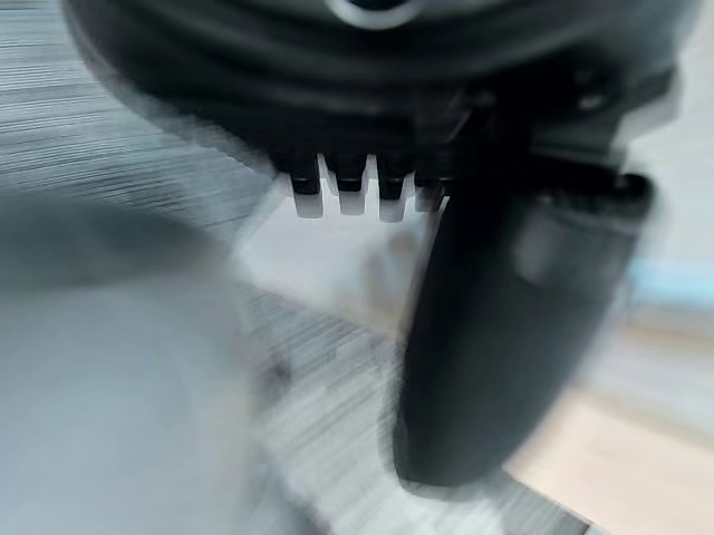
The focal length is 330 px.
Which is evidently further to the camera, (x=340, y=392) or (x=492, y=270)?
(x=340, y=392)

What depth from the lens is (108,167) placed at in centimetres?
55.7

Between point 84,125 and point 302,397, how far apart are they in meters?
0.654

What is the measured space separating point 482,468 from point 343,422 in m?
0.845

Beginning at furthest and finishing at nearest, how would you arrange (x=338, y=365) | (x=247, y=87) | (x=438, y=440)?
1. (x=338, y=365)
2. (x=438, y=440)
3. (x=247, y=87)

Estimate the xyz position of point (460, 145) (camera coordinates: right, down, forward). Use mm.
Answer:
(14, -21, 52)

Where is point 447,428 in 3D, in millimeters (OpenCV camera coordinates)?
(14, 27, 62)

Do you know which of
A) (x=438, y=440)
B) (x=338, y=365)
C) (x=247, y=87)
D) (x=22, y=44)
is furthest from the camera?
(x=338, y=365)

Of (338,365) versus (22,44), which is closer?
(22,44)

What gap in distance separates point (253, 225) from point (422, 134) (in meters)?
0.681

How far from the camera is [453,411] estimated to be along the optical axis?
2.37 inches

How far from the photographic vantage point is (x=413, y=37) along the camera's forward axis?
0.130 ft

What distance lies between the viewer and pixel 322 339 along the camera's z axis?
0.792 m

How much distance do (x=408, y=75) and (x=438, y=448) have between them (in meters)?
0.062

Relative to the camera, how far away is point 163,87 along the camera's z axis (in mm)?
41

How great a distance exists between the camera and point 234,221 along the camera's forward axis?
660mm

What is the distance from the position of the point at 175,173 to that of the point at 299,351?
0.435 meters

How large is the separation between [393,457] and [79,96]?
744 mm

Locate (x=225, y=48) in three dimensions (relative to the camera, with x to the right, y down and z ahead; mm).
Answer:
(-16, -26, 37)

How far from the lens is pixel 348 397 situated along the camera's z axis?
0.842 m

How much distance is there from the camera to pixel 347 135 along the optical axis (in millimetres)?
48

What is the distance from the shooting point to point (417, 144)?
0.050 meters

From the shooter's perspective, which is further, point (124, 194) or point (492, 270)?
point (124, 194)
